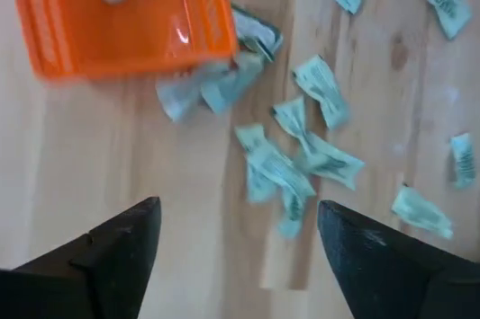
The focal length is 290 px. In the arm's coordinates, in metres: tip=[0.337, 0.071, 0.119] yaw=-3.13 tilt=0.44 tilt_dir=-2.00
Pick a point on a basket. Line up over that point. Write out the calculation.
Basket: at (95, 39)
Going straight down, the gripper lands at: (202, 196)
Error right in the picture ~ -0.079 m
Error up in the picture ~ 0.113 m
Picture right, in the arm's axes = (cos(yaw), sin(yaw)) = (cos(-3.13), sin(-3.13)) = (-1.000, -0.012)
Picture up, in the arm's axes = (-sin(yaw), cos(yaw)) = (0.012, -1.000)
Move = error right * picture right + error up * picture up = -0.079 * (-1.000, -0.012) + 0.113 * (0.012, -1.000) = (0.080, -0.112) m
Target = tip + move = (0.337, 0.071) + (0.080, -0.112) = (0.417, -0.041) m
Distance to move = sqrt(0.080**2 + (-0.112)**2) = 0.138 m
Lined up before moving (within 0.02 m)? 0.138 >= 0.02, so no
